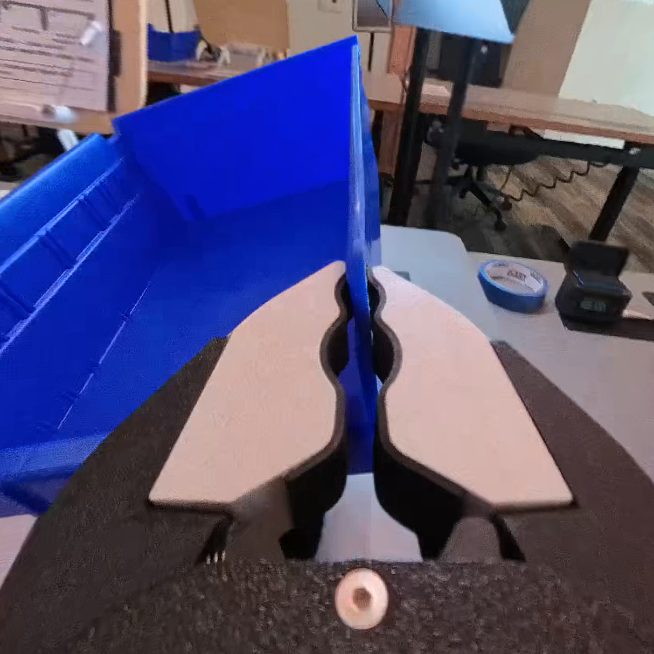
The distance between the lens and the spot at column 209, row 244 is 33.9 centimetres.
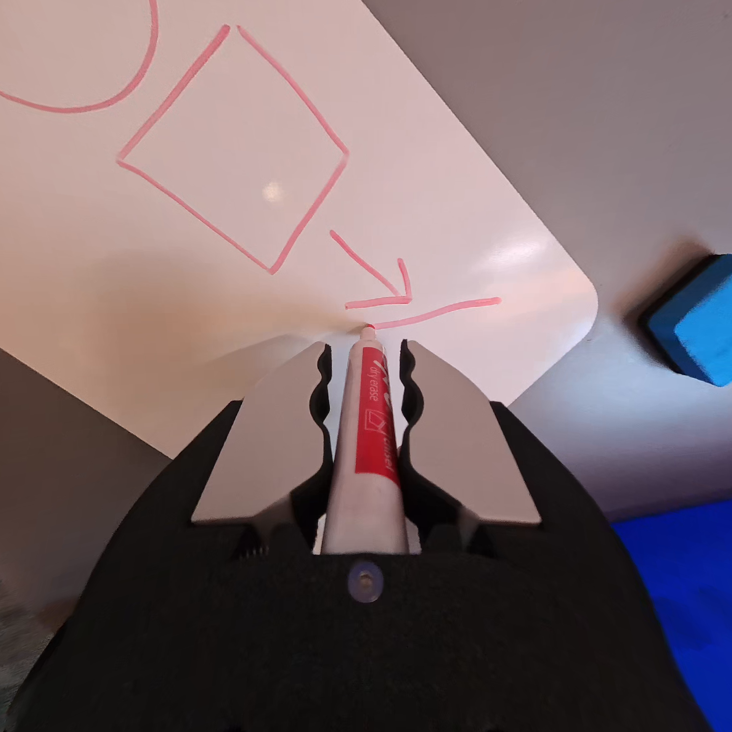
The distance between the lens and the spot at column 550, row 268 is 15.9 centimetres.
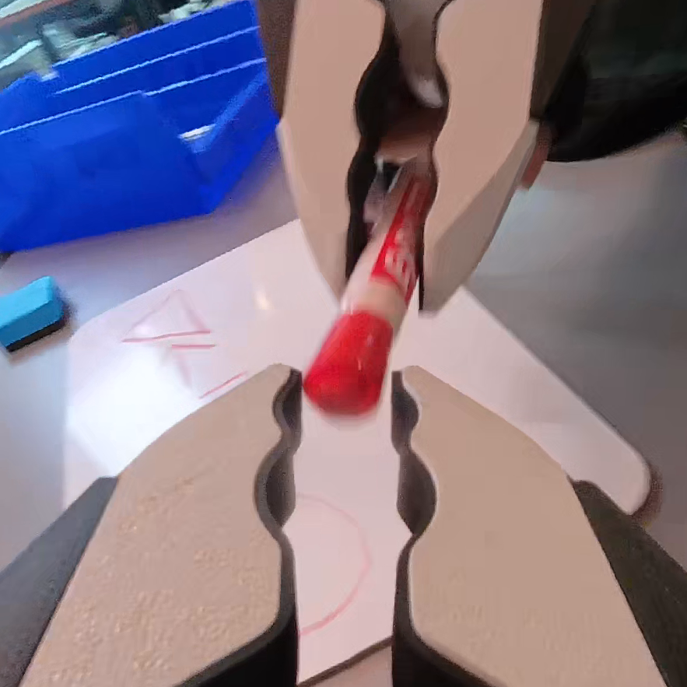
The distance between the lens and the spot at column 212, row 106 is 64.3 centimetres.
